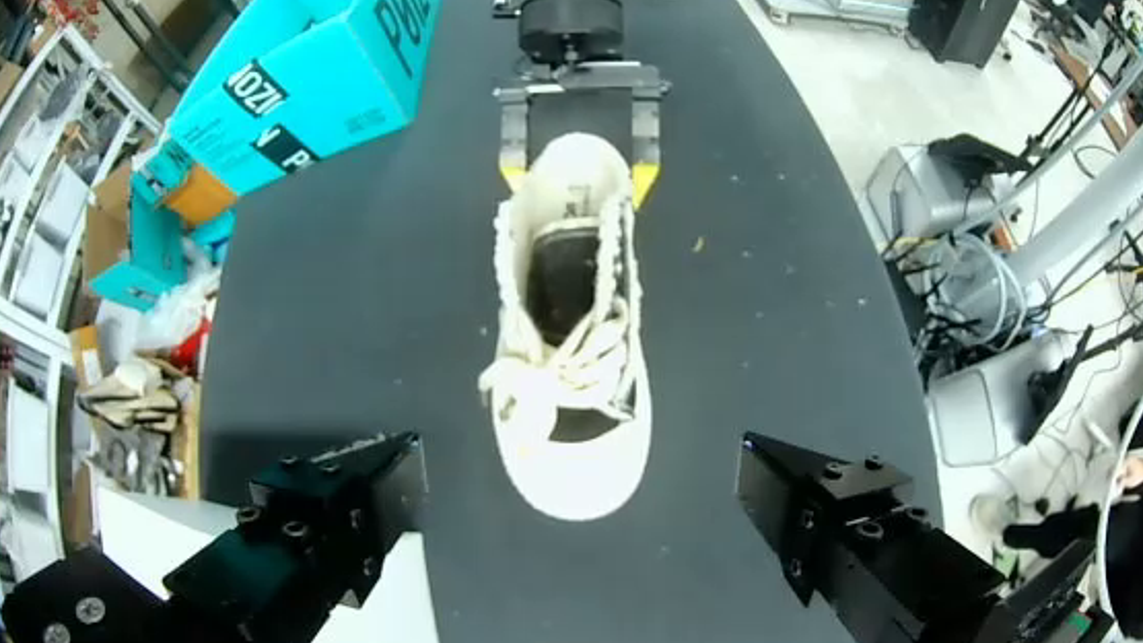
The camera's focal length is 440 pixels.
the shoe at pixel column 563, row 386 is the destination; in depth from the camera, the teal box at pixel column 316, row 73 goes closer
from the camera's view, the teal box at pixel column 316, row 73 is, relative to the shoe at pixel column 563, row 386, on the left.
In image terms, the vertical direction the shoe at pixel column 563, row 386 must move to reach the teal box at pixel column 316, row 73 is up.
